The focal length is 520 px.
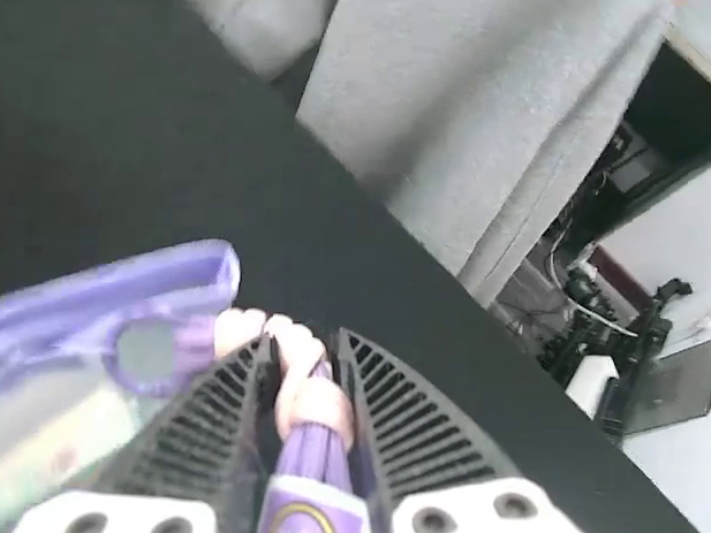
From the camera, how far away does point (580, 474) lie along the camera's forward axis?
1.235 ft

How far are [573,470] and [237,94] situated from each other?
38.2cm

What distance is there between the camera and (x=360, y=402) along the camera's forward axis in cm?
10.7

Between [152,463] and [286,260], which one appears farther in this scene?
[286,260]

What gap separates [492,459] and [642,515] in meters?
0.37

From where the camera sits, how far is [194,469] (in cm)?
8.8

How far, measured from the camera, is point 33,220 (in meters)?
0.31

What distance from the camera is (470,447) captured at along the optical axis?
0.10 m

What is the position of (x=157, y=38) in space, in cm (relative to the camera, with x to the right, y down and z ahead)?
(-15.4, -17.7, 40.6)

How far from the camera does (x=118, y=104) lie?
36.8cm

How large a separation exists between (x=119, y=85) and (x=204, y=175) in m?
0.09

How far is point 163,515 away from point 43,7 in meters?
0.42

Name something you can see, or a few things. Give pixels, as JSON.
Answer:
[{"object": "pouch", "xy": [115, 291]}, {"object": "ring", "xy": [143, 353]}]

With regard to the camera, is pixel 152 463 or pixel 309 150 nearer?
pixel 152 463

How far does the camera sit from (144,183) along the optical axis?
1.150 feet

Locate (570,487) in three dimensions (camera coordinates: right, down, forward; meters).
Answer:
(0.153, 0.157, 0.368)

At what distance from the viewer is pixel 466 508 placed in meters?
0.08

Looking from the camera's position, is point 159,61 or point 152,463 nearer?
point 152,463
